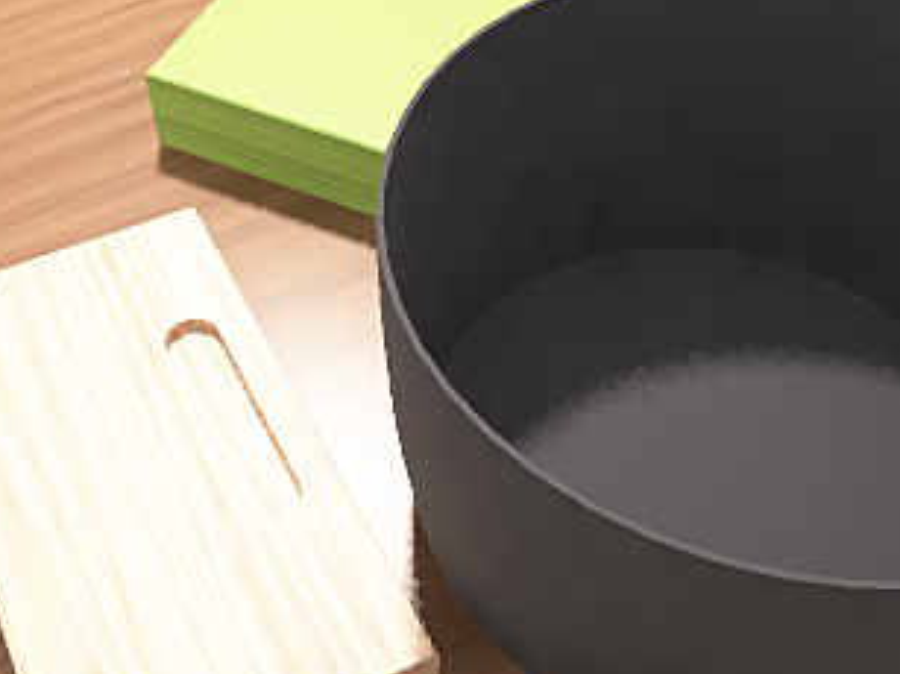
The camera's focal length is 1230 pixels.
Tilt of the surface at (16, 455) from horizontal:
0°
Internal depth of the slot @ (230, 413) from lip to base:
0.4 cm
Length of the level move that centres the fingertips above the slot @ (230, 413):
12.5 cm
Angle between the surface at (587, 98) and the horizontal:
87°
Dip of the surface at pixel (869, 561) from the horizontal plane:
0°
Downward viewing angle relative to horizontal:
50°
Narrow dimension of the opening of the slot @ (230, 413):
1.4 cm
